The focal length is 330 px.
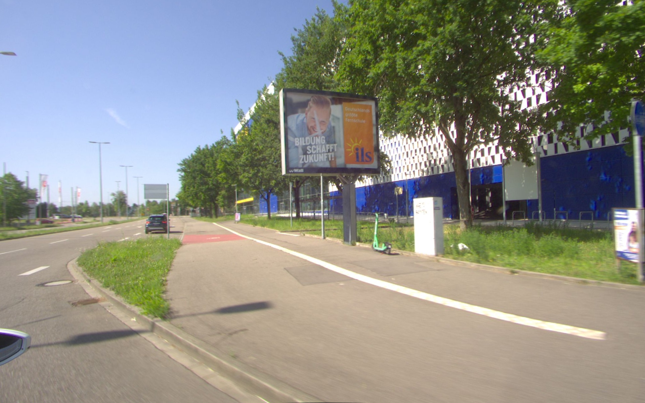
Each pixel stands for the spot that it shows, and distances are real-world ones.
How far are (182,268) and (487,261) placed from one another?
7.35 m

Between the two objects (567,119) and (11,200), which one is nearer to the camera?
(567,119)

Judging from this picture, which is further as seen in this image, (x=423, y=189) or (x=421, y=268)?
(x=423, y=189)

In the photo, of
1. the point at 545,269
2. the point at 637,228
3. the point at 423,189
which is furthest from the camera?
the point at 423,189

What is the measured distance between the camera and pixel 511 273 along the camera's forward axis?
6576 millimetres

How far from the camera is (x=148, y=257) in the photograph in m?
9.99

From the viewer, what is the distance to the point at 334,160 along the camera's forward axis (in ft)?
39.1

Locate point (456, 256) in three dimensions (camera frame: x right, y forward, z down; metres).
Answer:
(3.24, 8.03, 1.14)

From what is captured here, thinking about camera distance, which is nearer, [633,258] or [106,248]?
[633,258]

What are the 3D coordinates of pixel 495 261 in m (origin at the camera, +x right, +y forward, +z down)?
(3.91, 7.46, 1.18)

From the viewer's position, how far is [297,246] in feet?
40.0

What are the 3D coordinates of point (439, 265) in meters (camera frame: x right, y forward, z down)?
(2.73, 7.75, 1.30)

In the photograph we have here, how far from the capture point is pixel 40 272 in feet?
29.2

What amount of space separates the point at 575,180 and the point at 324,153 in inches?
816

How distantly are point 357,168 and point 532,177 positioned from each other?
12.4m

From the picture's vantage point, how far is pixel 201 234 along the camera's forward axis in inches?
944

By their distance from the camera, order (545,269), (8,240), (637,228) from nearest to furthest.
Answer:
(637,228)
(545,269)
(8,240)

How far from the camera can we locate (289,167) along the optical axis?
1110 centimetres

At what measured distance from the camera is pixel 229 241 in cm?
1602

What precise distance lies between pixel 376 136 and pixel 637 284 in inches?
341

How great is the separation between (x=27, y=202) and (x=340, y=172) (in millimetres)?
88406

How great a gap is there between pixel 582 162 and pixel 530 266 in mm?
21018

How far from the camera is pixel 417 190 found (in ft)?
122
